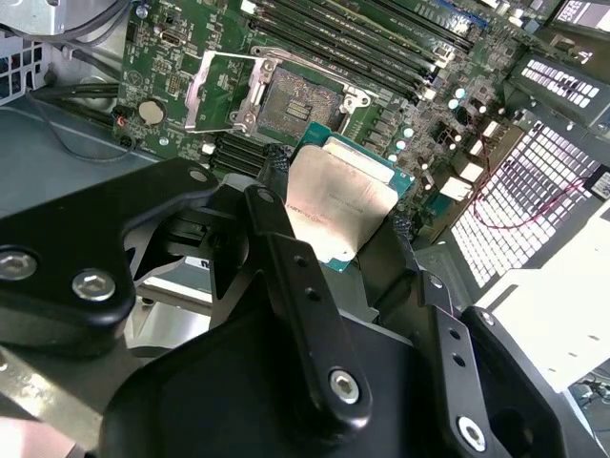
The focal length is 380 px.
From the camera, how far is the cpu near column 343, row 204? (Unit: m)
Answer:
0.14
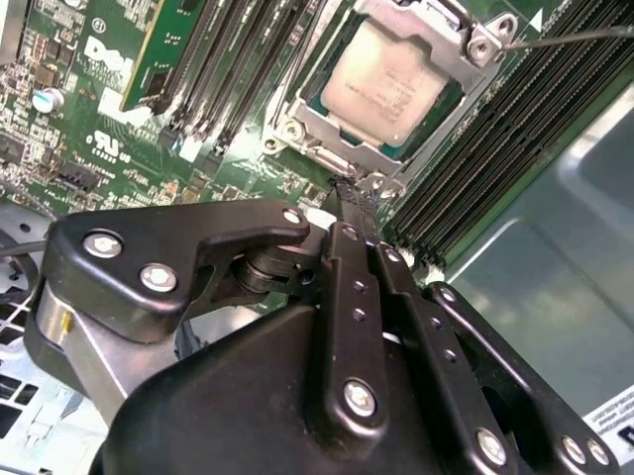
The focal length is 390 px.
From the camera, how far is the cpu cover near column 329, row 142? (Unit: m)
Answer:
0.18
